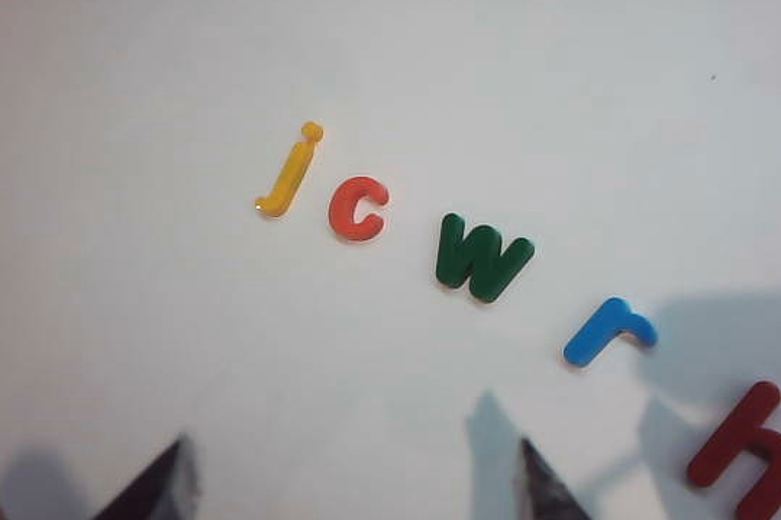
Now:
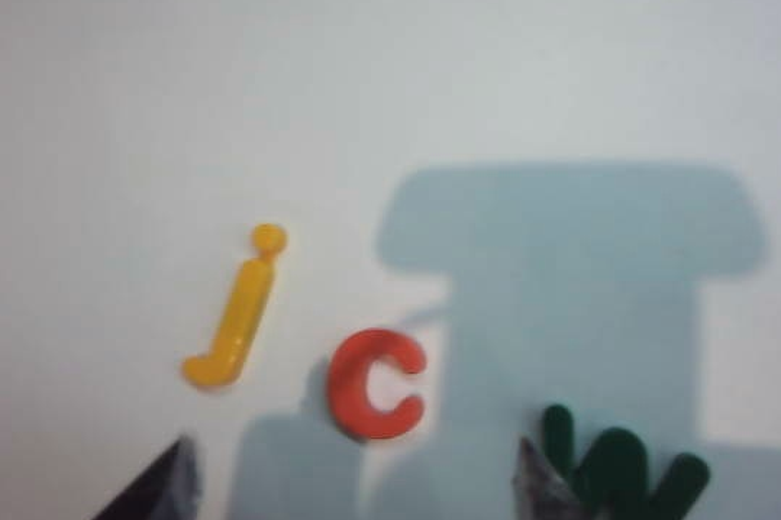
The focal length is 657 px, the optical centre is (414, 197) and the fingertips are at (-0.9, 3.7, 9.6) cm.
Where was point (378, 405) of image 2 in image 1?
[355, 220]
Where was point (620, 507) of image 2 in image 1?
[476, 269]
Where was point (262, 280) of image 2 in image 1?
[305, 153]
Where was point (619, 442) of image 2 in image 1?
[482, 232]
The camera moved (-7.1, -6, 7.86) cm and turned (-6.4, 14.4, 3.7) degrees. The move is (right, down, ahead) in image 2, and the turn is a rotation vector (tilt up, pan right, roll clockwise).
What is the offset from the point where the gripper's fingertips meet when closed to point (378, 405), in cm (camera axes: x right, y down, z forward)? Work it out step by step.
In image 1: (355, 220)
Lens distortion: small
Corrected for the turn = (355, 220) rotated by (6.4, -14.4, -3.7) degrees = (180, 155)
Disparity in y = 155 − 405 = -250 px
Pixels from centre = 155 − 197 = -42 px
Depth = (focal length × move down − pixels from centre × move ahead) / disparity = (657 × (-6) − (-42) × 7.86) / (-250) = (-3942 − (-330.12)) / (-250) = -3611.88 / (-250) = 14.4 cm
Right of the camera = (x − centre x) × depth / focal length = (378 − 414) × 14.4 / 657 = -0.8 cm
Down from the camera = (y − centre y) × depth / focal length = (405 − 197) × 14.4 / 657 = 4.6 cm
From the fingertips = (right, down, depth) − fingertips = (-0.8, 4.6, 14.4) − (-0.9, 3.7, 9.6) = (0.1, 0.9, 4.8) cm
Would closing now pinch that exact spot? no
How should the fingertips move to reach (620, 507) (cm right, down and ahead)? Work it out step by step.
In image 1: (476, 269)
Lens distortion: small
Corrected for the turn = (476, 269) rotated by (6.4, -14.4, -3.7) degrees = (312, 196)
Disparity in y = 196 − 507 = -311 px
Pixels from centre = 196 − 197 = -1 px
Depth = (focal length × move down − pixels from centre × move ahead) / disparity = (657 × (-6) − (-1) × 7.86) / (-311) = (-3942 − (-7.86)) / (-311) = -3934.14 / (-311) = 12.6 cm
Right of the camera = (x − centre x) × depth / focal length = (620 − 414) × 12.6 / 657 = 4.0 cm
Down from the camera = (y − centre y) × depth / focal length = (507 − 197) × 12.6 / 657 = 5.9 cm
From the fingertips = (right, down, depth) − fingertips = (4.0, 5.9, 12.6) − (-0.9, 3.7, 9.6) = (4.9, 2.2, 3.0) cm
Would closing now pinch that exact spot? no
